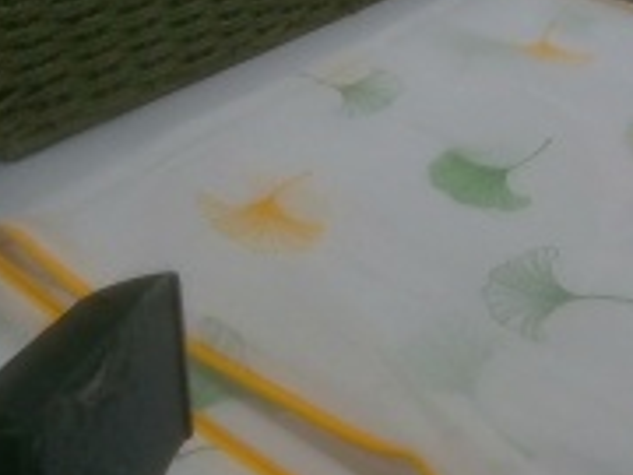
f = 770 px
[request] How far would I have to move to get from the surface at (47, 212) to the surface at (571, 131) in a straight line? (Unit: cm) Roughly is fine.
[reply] distance from the surface at (47, 212) to the surface at (571, 131) is roughly 24 cm
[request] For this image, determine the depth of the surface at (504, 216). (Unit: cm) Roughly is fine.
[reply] From the viewpoint of this photo, the surface at (504, 216) is 31 cm away.
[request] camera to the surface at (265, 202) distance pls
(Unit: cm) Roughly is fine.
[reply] The distance between the lens and the surface at (265, 202) is 33 cm.
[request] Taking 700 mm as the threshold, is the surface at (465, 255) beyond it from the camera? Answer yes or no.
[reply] no
